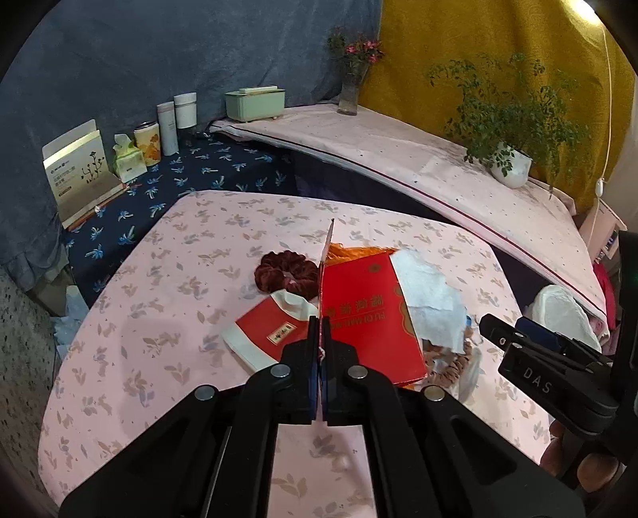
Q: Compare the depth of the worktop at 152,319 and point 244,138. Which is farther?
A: Point 244,138.
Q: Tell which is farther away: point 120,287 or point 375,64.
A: Point 375,64.
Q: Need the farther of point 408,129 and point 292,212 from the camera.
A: Point 408,129.
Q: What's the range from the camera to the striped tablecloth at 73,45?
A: I can't tell, because I don't see any striped tablecloth.
